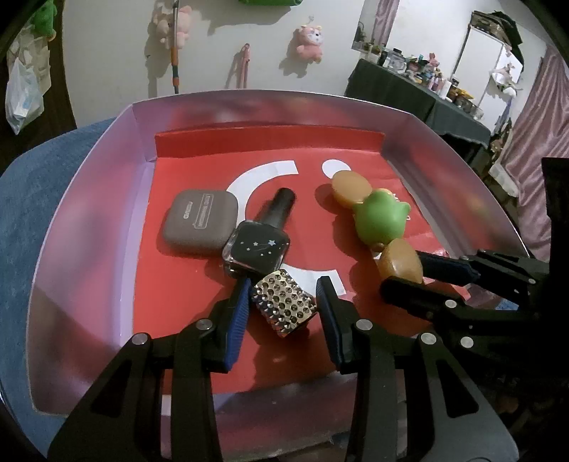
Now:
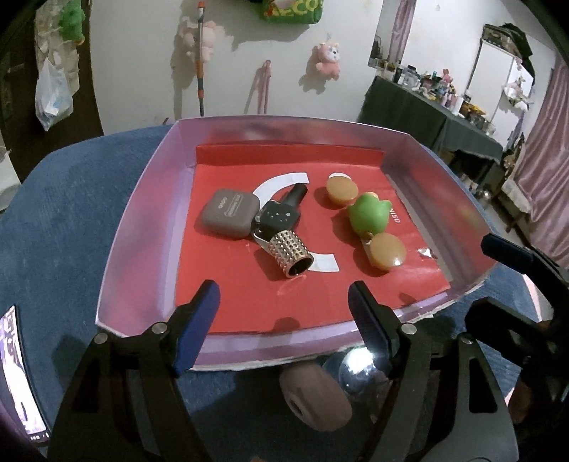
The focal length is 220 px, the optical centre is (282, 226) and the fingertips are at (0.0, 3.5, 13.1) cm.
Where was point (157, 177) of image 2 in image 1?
[101, 176]
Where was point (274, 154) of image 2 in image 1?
[253, 139]
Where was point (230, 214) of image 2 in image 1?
[200, 225]
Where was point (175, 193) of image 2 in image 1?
[129, 195]
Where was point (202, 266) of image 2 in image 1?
[164, 298]
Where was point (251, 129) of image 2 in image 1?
[224, 109]
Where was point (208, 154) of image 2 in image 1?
[171, 143]
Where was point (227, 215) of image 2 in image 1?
[195, 227]
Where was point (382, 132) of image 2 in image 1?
[380, 110]
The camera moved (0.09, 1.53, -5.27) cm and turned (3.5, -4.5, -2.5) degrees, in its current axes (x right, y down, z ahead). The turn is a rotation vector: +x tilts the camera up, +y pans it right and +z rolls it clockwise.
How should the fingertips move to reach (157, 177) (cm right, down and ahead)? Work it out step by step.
Same point in image 1: (101, 176)
Lens distortion: too large to triangulate
Estimated depth ≈ 16.2 cm
Right of the camera ≈ -10.7 cm
Down from the camera ≈ -4.2 cm
Offset = (right, down, depth) − fingertips = (-10.7, -4.2, 16.2) − (0.0, 3.5, 13.1) = (-10.7, -7.7, 3.1) cm
Between the fingers? no
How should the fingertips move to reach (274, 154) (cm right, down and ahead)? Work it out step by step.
Same point in image 1: (253, 139)
Lens distortion: small
Corrected for the turn = (253, 139) rotated by (-3.5, 4.5, 2.5) degrees = (274, 154)
Shift in x = 274 − 274 = 0 px, too small to triangulate
Estimated depth ≈ 26.2 cm
Right of the camera ≈ -1.0 cm
Down from the camera ≈ -9.0 cm
Offset = (right, down, depth) − fingertips = (-1.0, -9.0, 26.2) − (0.0, 3.5, 13.1) = (-1.0, -12.5, 13.1) cm
Between the fingers? no
